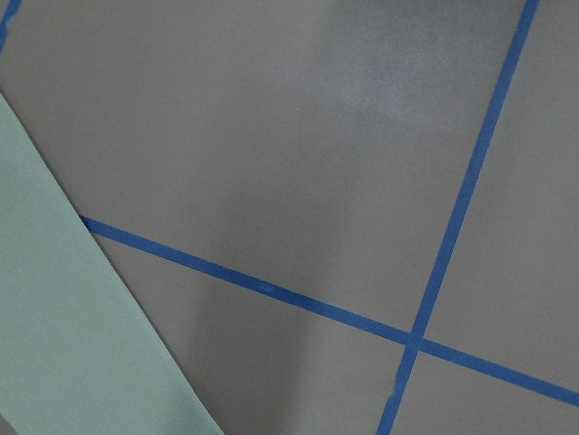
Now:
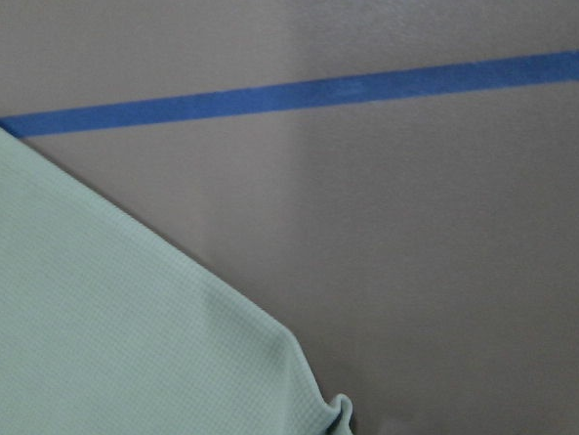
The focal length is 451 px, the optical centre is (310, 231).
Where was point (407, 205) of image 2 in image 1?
[270, 350]
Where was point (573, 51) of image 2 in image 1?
[362, 315]
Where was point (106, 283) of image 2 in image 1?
[107, 327]
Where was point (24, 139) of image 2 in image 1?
[94, 233]
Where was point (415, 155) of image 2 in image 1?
[282, 330]
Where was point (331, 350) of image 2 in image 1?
[208, 403]
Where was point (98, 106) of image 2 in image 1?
[142, 236]
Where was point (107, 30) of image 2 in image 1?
[163, 202]
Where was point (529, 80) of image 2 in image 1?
[341, 319]
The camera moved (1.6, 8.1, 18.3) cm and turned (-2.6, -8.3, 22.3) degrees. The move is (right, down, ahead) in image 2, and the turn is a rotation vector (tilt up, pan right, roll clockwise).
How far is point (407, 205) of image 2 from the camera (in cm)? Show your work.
Same point in image 1: (270, 350)
Lens distortion: small
Corrected for the turn = (270, 350) rotated by (2.6, 8.3, -22.3) degrees = (378, 323)
Disparity in y = 323 - 205 = 118 px
Pixels from centre = 323 - 231 = 92 px
Depth = (focal length * move down - pixels from centre * move ahead) / disparity = (451 * 8.1 - 92 * 18.3) / 118 = (3653.1 - 1683.6) / 118 = 1969.5 / 118 = 16.7 cm
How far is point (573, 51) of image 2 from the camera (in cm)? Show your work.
Same point in image 1: (362, 315)
Lens distortion: small
Corrected for the turn = (362, 315) rotated by (2.6, 8.3, -22.3) degrees = (453, 257)
Disparity in y = 257 - 51 = 206 px
Pixels from centre = 257 - 231 = 26 px
Depth = (focal length * move down - pixels from centre * move ahead) / disparity = (451 * 8.1 - 26 * 18.3) / 206 = (3653.1 - 475.8) / 206 = 3177.3 / 206 = 15.4 cm
